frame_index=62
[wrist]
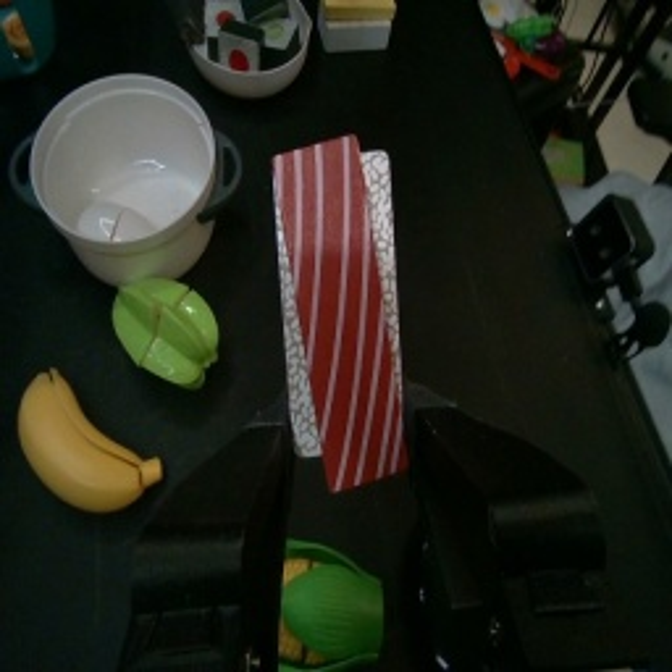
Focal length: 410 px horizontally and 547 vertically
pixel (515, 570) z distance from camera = 72 millimetres
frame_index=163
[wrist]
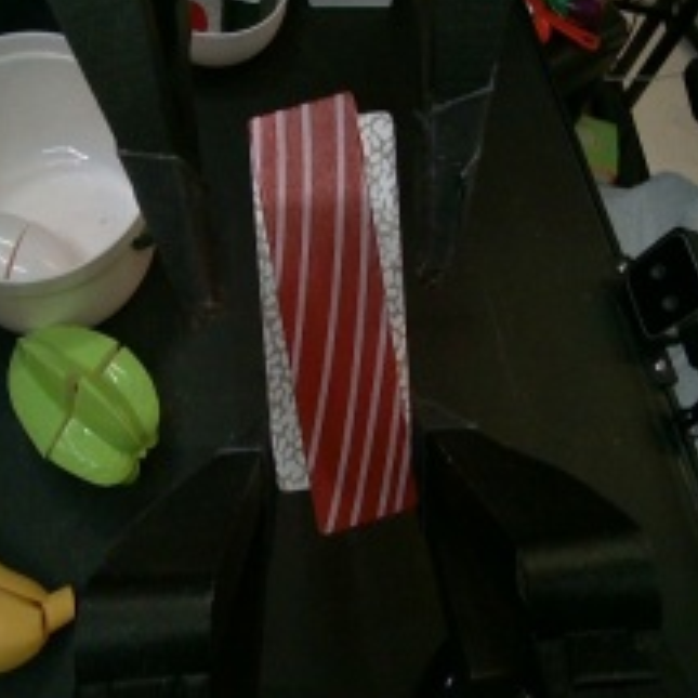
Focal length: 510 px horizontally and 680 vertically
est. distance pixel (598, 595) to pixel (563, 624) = 6 millimetres
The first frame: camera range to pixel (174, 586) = 69 millimetres
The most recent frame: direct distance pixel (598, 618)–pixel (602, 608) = 1 millimetre
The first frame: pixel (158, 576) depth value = 69 millimetres
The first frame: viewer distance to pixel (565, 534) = 72 millimetres
